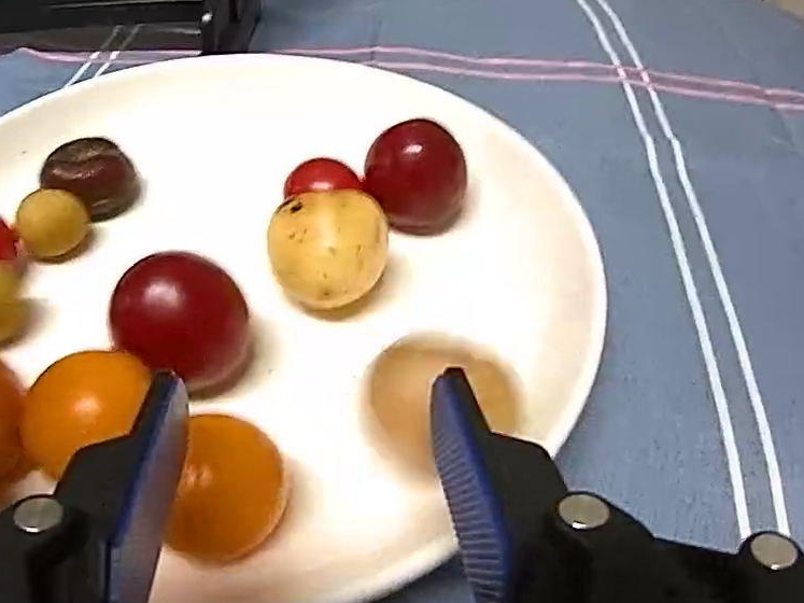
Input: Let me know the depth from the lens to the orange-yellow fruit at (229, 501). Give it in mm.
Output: Roughly 132 millimetres.
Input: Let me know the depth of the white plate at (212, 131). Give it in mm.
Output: Roughly 289 millimetres.
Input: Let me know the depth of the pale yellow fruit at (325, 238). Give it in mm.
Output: Roughly 199 millimetres.
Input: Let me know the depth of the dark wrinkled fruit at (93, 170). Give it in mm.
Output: Roughly 248 millimetres.
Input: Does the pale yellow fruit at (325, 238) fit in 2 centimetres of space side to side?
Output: No.
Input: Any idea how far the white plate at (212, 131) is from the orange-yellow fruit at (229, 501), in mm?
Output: Just about 188 millimetres.
